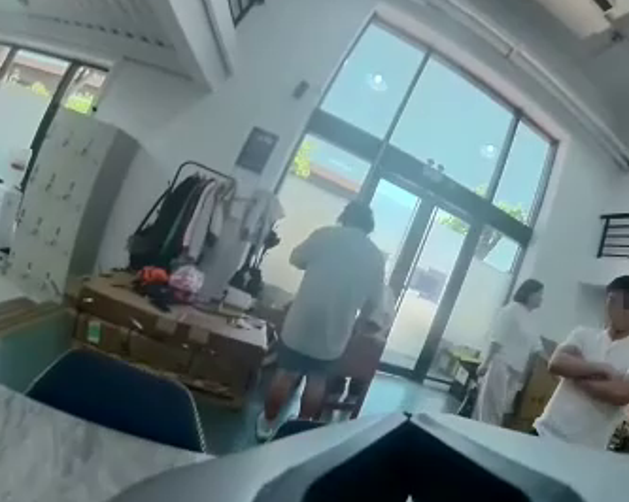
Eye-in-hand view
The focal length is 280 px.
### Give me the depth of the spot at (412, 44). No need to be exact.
The depth is 3.4 metres.

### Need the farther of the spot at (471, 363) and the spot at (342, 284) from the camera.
The spot at (471, 363) is deeper.

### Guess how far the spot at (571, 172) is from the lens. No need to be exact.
Somewhere near 3.2 metres.

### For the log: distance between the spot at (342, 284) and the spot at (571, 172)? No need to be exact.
Estimated: 4.3 metres.

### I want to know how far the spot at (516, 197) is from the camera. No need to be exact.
Looks like 3.5 metres.

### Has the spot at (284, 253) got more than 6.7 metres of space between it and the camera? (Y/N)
N

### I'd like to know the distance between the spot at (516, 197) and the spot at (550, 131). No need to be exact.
Somewhere around 1.4 metres.

